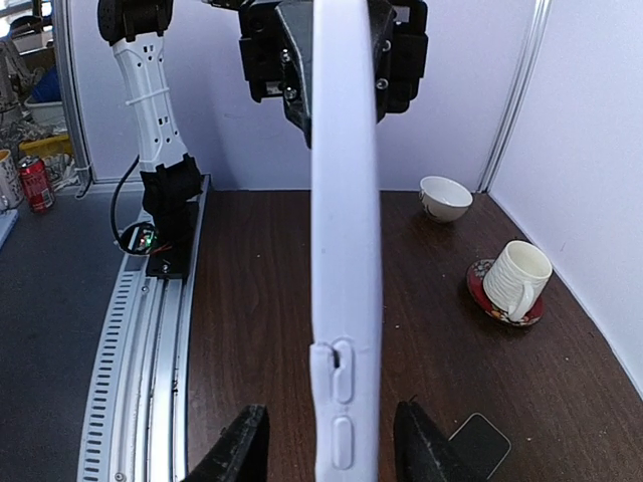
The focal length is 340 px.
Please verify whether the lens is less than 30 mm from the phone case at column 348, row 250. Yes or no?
no
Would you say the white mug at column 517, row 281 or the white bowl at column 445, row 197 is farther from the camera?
the white bowl
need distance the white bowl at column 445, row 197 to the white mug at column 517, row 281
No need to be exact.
28 cm
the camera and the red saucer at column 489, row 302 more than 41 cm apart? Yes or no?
yes
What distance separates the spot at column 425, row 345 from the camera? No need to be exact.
45 cm
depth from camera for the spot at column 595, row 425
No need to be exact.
34 cm
